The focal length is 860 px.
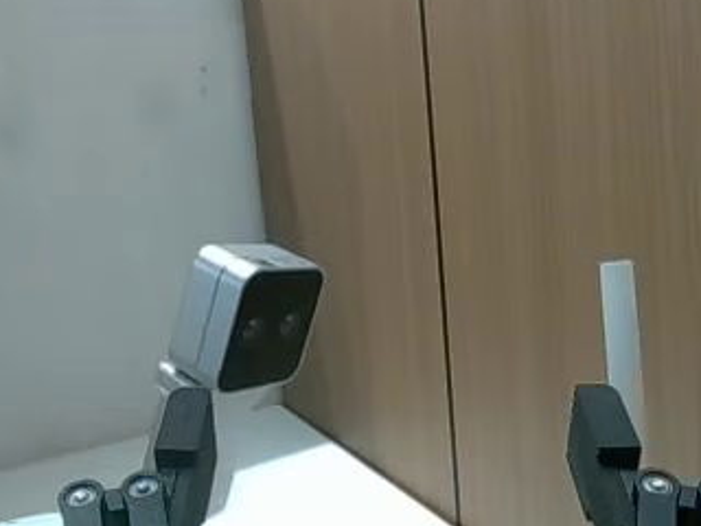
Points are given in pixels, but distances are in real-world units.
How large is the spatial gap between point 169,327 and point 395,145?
398 millimetres

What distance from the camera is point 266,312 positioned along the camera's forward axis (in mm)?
265

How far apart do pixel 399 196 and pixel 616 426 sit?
0.539 m

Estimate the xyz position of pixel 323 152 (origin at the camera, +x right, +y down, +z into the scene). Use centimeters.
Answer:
(-2.6, -10.4, 80.7)

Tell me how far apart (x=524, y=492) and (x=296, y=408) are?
1.382 ft

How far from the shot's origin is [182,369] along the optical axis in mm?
265

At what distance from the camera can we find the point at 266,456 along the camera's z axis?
864 millimetres

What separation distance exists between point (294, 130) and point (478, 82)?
0.324m

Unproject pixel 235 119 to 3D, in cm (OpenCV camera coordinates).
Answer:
(-12.8, -16.0, 95.4)

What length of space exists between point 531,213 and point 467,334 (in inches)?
4.91

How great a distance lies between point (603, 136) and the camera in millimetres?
472

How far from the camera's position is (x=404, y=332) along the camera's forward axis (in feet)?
2.361

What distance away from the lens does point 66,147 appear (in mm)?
872

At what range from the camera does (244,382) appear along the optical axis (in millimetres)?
270

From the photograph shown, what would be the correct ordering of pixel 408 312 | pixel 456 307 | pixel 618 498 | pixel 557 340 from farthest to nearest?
pixel 408 312
pixel 456 307
pixel 557 340
pixel 618 498

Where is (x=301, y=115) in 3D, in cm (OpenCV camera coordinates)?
(-4.9, -14.5, 84.0)

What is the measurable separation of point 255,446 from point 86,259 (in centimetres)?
26.3

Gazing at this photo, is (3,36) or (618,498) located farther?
(3,36)

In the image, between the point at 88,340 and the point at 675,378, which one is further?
the point at 88,340

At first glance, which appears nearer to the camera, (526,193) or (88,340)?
(526,193)

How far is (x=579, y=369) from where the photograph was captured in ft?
1.710

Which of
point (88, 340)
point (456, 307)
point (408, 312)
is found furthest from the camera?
point (88, 340)

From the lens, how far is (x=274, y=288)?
263 millimetres
